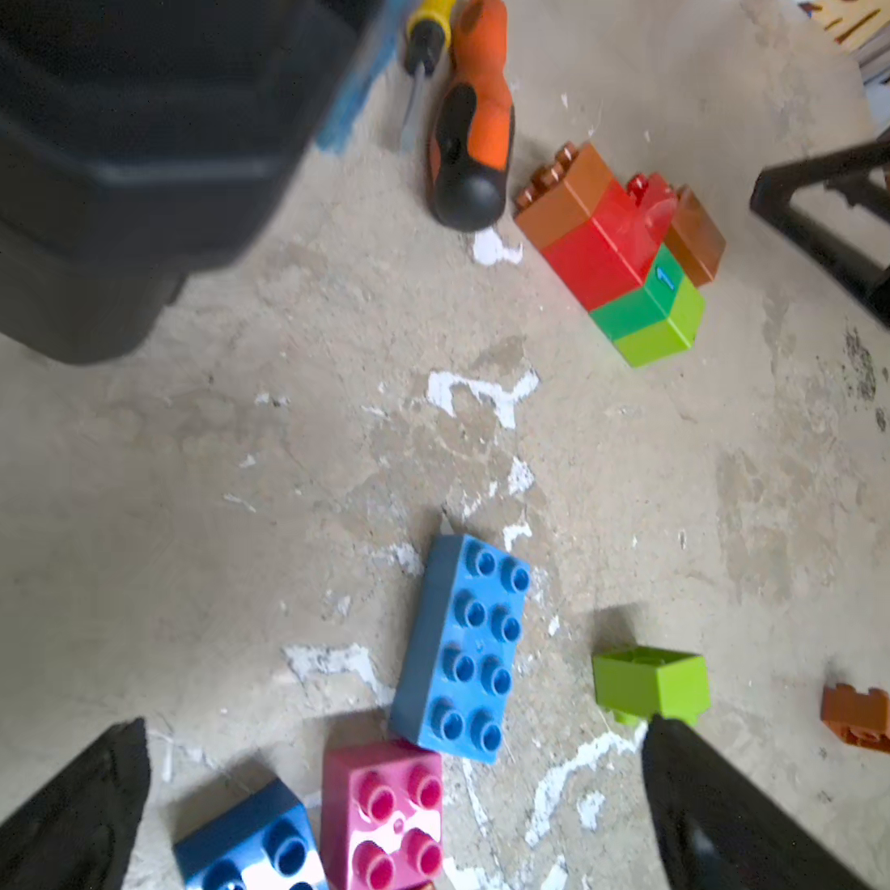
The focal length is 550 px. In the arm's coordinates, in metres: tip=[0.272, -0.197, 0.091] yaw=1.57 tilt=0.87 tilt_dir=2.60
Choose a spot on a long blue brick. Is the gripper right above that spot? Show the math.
Long blue brick: at (464, 646)
Spot straight below the gripper: (262, 686)
Gap right in the picture: about 0.060 m
Gap up in the picture: about 0.009 m
Picture right, in the arm's axes = (cos(yaw), sin(yaw)) = (cos(1.57), sin(1.57)) = (0.001, 1.000)
Picture up, in the arm's axes = (-sin(yaw), cos(yaw)) = (-1.000, 0.001)
Move = gap right * picture right + gap up * picture up = 0.060 * (0.001, 1.000) + 0.009 * (-1.000, 0.001) = (-0.009, 0.060) m
Target = tip + move = (0.272, -0.197) + (-0.009, 0.060) = (0.263, -0.137) m
Length of the move = sqrt((-0.009)^2 + 0.060^2) = 0.061 m
Lined up (within 0.02 m)? 0.061 >= 0.02, so no
